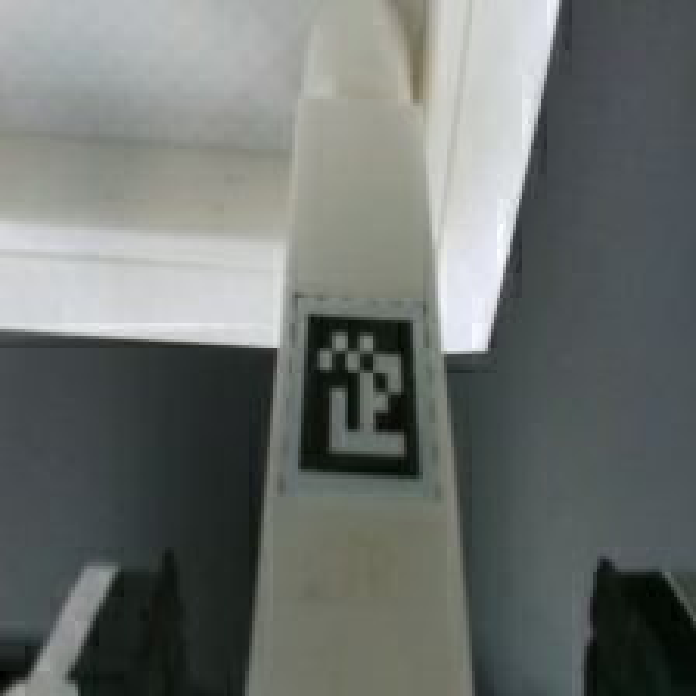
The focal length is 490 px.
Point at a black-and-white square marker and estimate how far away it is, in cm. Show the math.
Position in the image: (361, 389)
Edges: (293, 394), (426, 398)
Span in the image = sqrt((426 - 293)^2 + (398 - 394)^2) = 133 px
True span: about 2.4 cm
Distance = focal length * true span / span in the image = 490 * 2.4 / 133 = 8.8 cm
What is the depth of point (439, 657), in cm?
6.2
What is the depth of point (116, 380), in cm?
22.9
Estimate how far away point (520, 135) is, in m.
0.133
